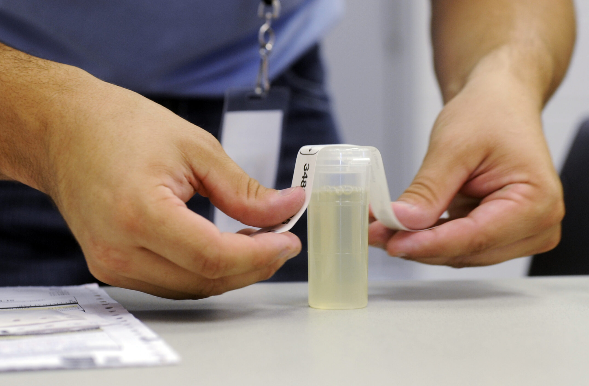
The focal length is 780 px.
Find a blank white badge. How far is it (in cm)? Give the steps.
Position in the image: (252, 140)
Edges: (234, 231), (272, 89)
Apparent span = sqrt((272 - 234)**2 + (231 - 89)**2) = 147 px
True span ~ 10.9 cm
Depth = focal length * true span / apparent span = 780 * 10.9 / 147 = 57.8 cm
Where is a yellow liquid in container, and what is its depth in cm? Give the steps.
Position in the image: (338, 247)
Edges: (338, 309), (339, 186)
Apparent span = sqrt((339 - 338)**2 + (309 - 186)**2) = 123 px
True span ~ 6.9 cm
Depth = focal length * true span / apparent span = 780 * 6.9 / 123 = 43.8 cm
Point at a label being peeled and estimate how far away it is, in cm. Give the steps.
Position in the image: (375, 188)
Edges: (293, 184), (423, 230)
Apparent span = sqrt((423 - 293)**2 + (230 - 184)**2) = 138 px
True span ~ 8.0 cm
Depth = focal length * true span / apparent span = 780 * 8.0 / 138 = 45.2 cm
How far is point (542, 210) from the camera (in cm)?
48.7
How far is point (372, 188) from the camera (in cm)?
45.4
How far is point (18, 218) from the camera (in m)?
0.597
